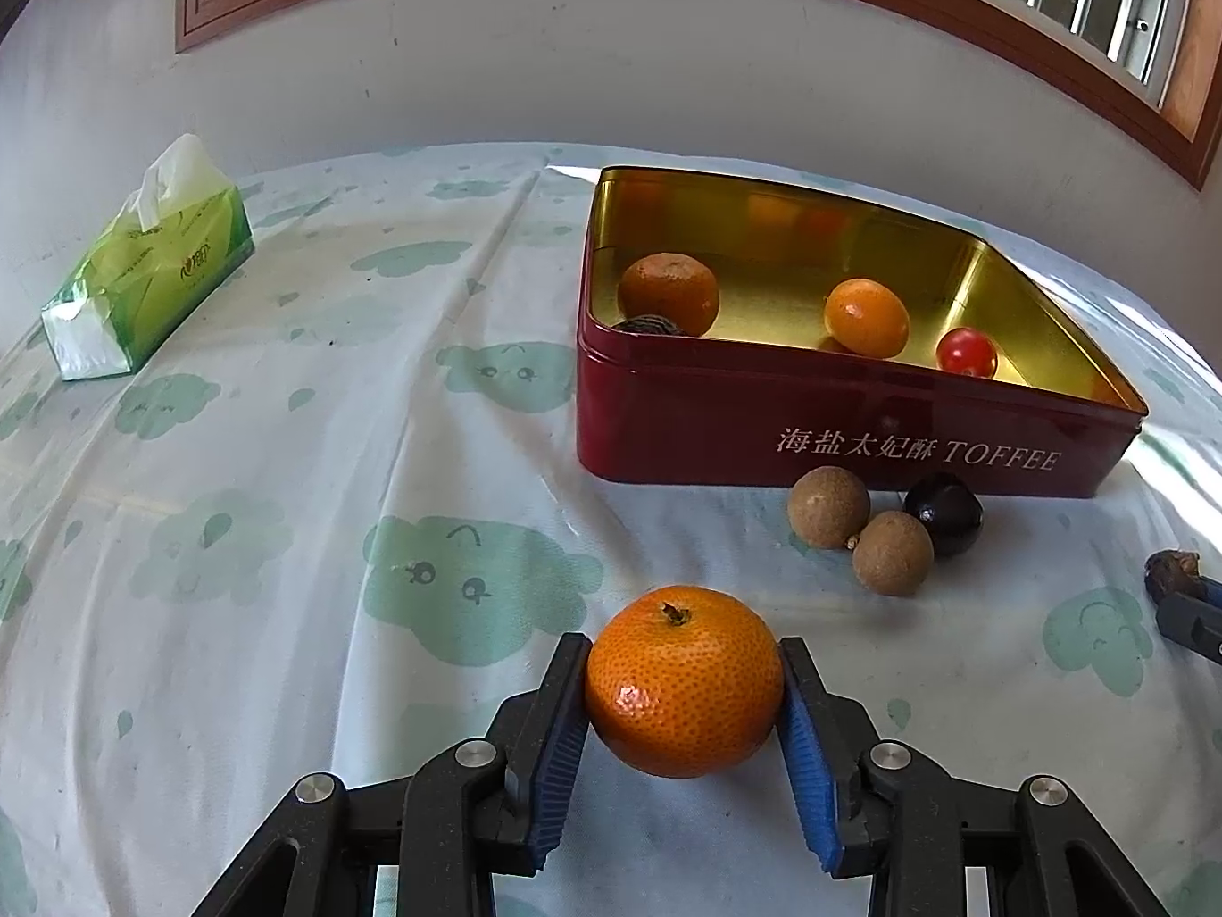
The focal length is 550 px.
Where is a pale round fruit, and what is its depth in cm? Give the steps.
Pixel: (827, 504)
Endpoints: (801, 538), (854, 475)
Apparent span = √((854 − 801)² + (538 − 475)²) = 82 px
Physical span ≈ 2.4 cm
Depth = focal length × physical span / apparent span = 550 × 2.4 / 82 = 16.1 cm
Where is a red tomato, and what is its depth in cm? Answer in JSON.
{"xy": [966, 352], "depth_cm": 21.8}
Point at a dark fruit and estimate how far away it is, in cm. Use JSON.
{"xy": [941, 501], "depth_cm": 15.5}
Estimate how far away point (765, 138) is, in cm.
53.0
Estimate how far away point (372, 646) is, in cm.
11.9
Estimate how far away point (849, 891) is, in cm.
9.6
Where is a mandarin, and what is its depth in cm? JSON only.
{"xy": [683, 670], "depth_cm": 9.4}
